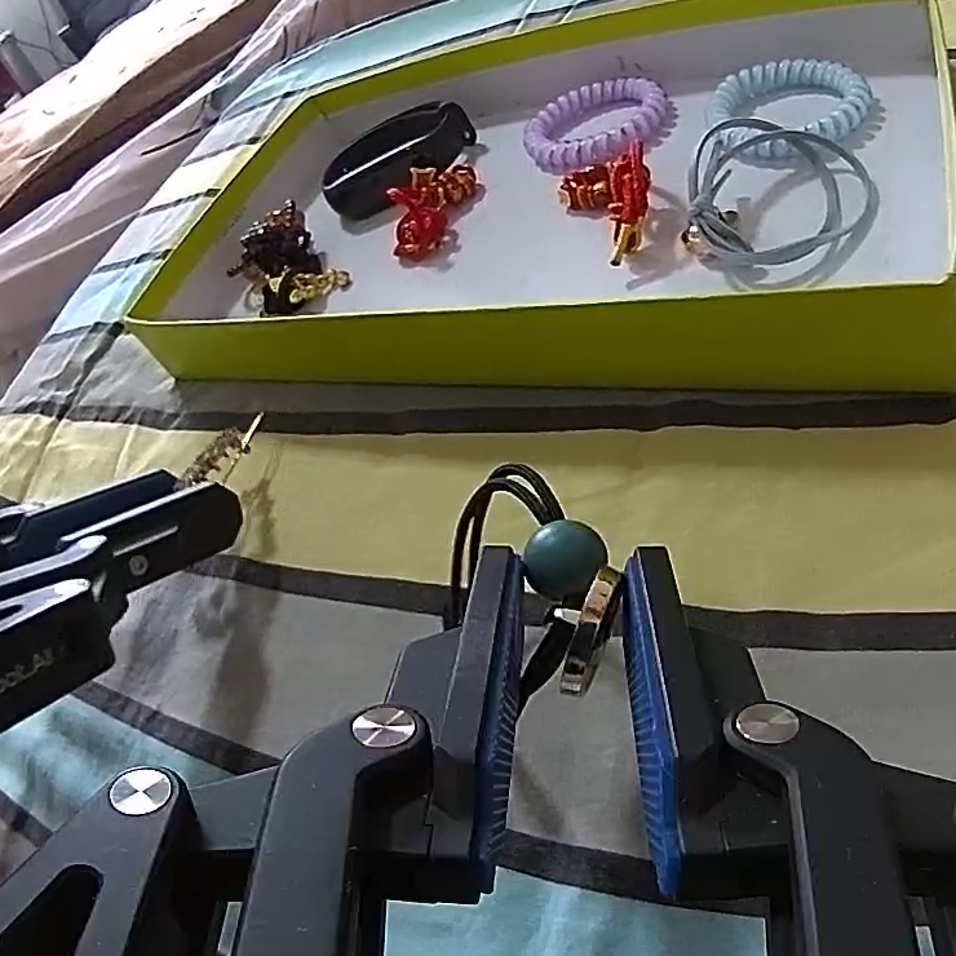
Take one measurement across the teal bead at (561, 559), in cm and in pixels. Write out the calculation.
Actual span: about 1.3 cm
Edges: (540, 594), (584, 523)
Span in pixels = sqrt((584 - 540)^2 + (594 - 523)^2) = 84 px
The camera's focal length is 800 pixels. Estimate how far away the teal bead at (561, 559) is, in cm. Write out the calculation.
Distance from the camera = focal length * actual span / span in pixels = 800 * 1.3 / 84 = 12.4 cm
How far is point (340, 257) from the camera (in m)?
0.290
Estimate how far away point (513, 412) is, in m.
0.206
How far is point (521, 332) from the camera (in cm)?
18.5
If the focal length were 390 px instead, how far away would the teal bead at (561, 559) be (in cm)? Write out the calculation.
Distance from the camera = focal length * actual span / span in pixels = 390 * 1.3 / 84 = 6.0 cm
